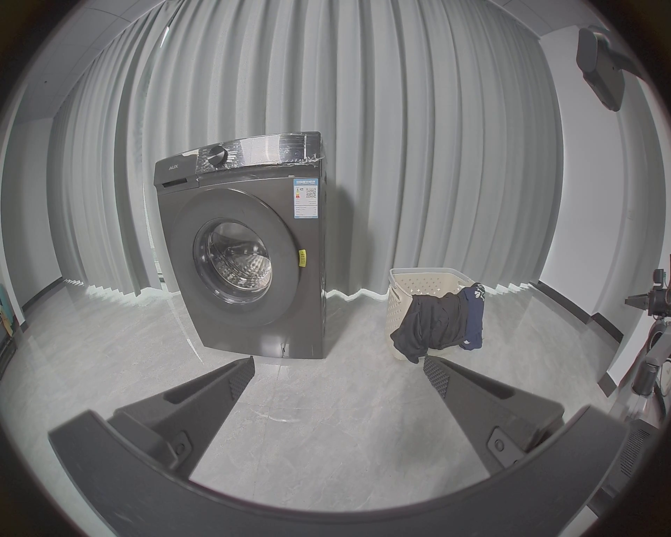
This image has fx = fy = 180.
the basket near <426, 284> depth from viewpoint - 852 millimetres
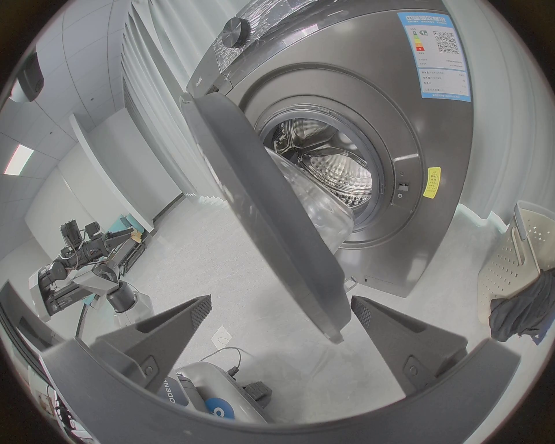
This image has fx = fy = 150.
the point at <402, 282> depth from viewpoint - 353 millimetres
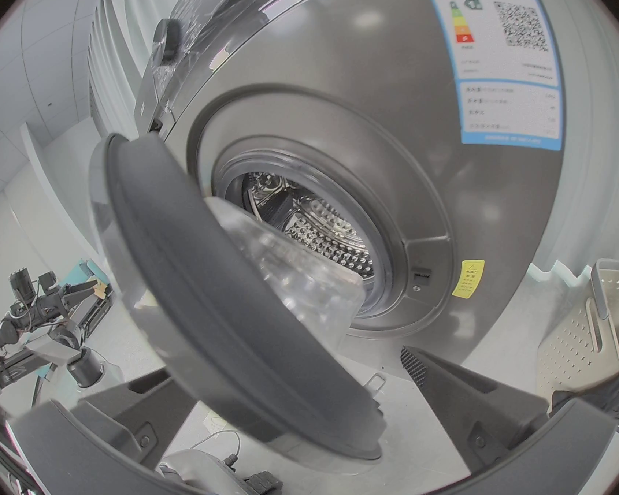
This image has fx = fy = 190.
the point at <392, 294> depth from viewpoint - 229 millimetres
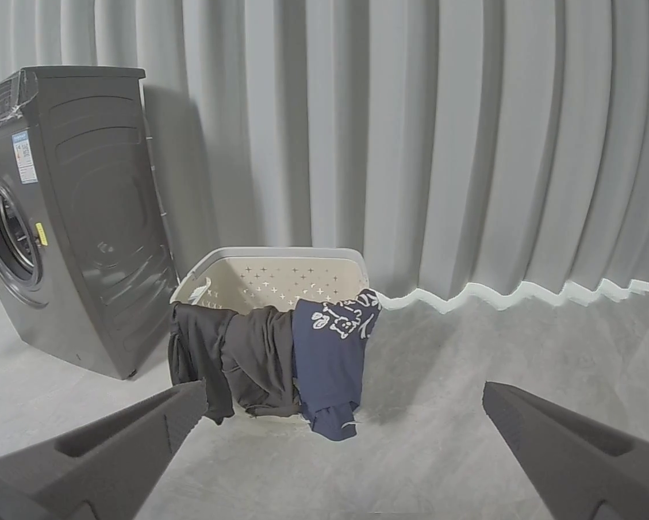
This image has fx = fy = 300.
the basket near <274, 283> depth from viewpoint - 767 millimetres
